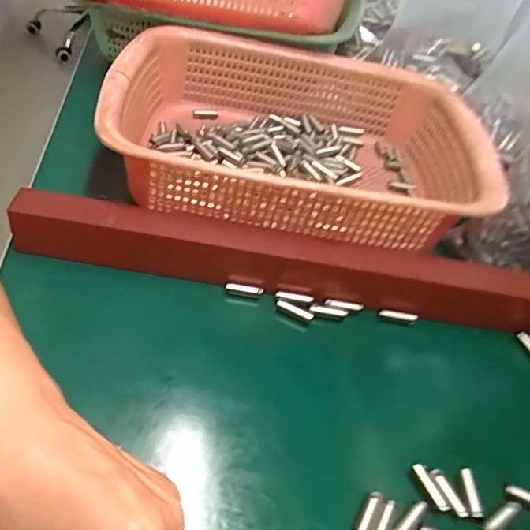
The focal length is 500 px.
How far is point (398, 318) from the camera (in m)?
0.35
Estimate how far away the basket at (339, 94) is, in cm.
41.8
